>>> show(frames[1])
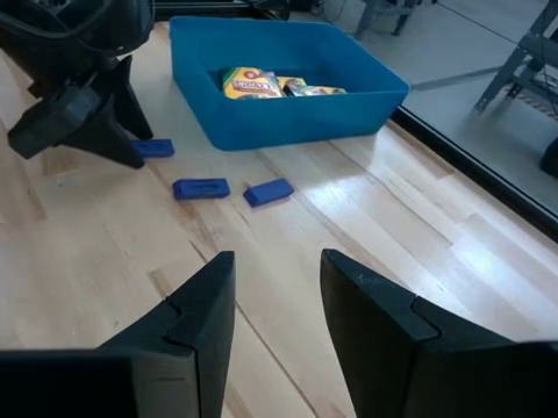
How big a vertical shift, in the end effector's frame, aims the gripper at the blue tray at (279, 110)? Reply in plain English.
The blue tray at (279, 110) is 0.013 m up.
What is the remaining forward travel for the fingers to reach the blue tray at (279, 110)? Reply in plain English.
About 0.298 m, forward only.
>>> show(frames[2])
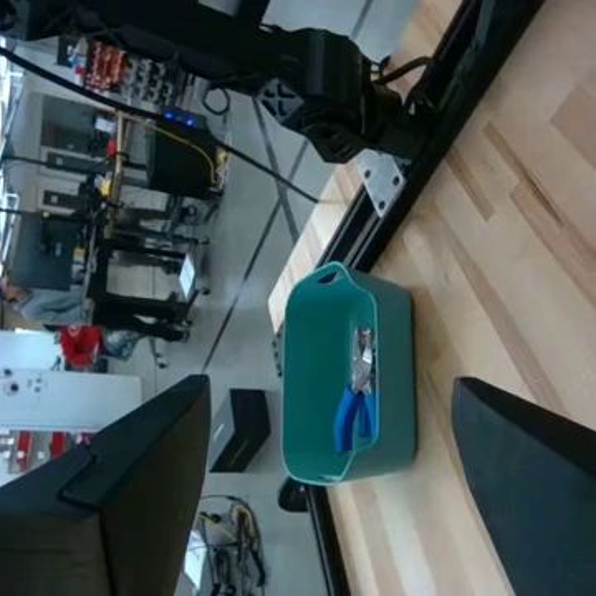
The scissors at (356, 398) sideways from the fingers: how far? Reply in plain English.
For the scissors at (356, 398): 0.062 m right.
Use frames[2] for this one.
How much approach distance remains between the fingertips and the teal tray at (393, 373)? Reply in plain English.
Looks like 0.343 m.
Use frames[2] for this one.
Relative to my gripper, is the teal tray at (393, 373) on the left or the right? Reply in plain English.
Right, that's it.
